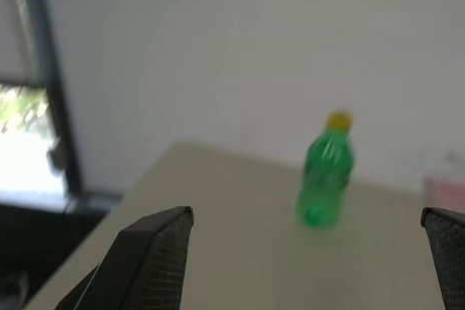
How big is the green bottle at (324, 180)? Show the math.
Actual size ≈ 16.3 cm
Opposite edges: (313, 226), (342, 111)
Apparent size = √((342 − 313)² + (226 − 111)²) = 119 px
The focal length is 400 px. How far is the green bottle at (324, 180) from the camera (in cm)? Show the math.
Depth = focal length × actual size / apparent size = 400 × 16.3 / 119 = 54.8 cm
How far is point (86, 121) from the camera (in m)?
0.813
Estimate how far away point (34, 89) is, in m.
0.807
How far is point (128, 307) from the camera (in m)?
0.063
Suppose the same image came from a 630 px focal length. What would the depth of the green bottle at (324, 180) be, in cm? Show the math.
Depth = focal length × actual size / apparent size = 630 × 16.3 / 119 = 86.3 cm
